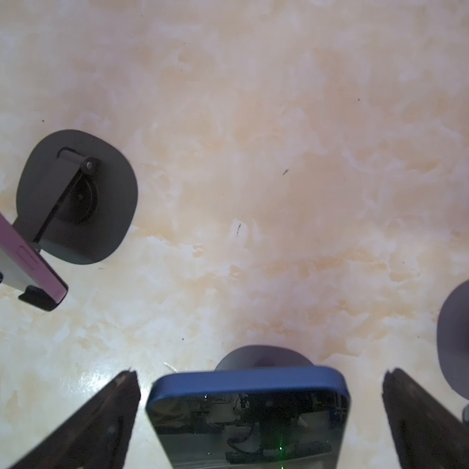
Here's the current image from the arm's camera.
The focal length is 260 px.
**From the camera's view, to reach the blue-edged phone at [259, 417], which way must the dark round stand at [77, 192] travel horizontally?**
right

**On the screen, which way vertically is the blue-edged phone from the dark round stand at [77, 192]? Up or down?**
down

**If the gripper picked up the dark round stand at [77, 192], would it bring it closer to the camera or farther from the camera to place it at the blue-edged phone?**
closer

